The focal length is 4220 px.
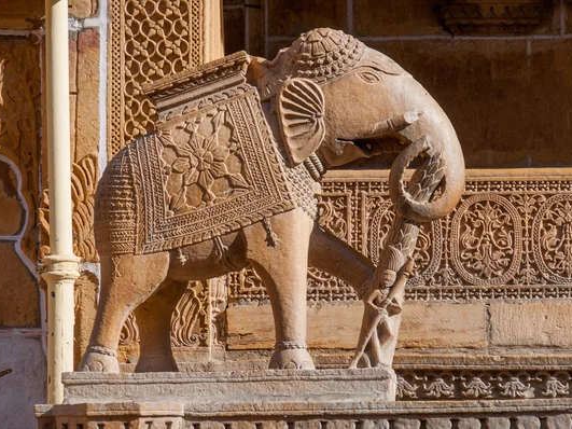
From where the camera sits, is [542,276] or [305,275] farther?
[542,276]

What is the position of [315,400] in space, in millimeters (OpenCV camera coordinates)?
(123, 787, 17859)

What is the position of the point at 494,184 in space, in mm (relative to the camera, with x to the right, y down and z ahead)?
(1224, -173, 24700)

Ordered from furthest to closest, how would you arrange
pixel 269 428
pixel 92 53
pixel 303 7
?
pixel 303 7, pixel 92 53, pixel 269 428

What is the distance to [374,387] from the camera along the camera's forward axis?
18.0m

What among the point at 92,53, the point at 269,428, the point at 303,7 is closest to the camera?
the point at 269,428

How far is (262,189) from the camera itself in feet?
61.0

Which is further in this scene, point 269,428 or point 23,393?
point 23,393

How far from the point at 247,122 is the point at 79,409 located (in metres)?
1.73

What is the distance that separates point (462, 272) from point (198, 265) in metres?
6.10

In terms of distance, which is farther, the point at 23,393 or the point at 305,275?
the point at 23,393

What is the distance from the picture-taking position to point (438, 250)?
24639 mm

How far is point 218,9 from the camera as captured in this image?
2453 cm

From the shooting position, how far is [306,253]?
18.8m

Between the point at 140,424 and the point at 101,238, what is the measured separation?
152 cm

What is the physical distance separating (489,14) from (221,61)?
9447mm

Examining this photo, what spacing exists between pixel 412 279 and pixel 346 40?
556cm

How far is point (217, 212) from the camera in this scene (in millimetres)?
18548

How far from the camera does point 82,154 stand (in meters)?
23.8

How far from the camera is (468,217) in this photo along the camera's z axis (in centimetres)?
2468

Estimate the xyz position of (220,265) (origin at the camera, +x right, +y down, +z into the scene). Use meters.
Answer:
(-0.29, 0.23, 18.70)

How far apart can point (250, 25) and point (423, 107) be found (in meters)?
9.09

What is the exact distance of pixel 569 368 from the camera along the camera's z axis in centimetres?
2396
